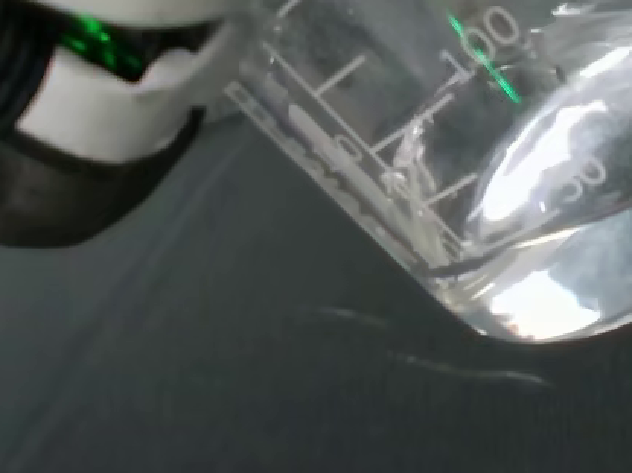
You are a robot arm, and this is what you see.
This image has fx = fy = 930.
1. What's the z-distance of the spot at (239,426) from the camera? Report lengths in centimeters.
I'd estimate 36.6 cm.
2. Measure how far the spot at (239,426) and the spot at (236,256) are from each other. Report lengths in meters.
roughly 0.132 m
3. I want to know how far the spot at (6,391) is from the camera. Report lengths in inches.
Its depth is about 19.6 in.
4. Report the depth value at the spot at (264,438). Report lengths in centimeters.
About 35.2 cm from the camera.
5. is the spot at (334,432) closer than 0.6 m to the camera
yes
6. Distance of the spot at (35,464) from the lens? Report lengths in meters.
The camera is 0.424 m from the spot at (35,464).
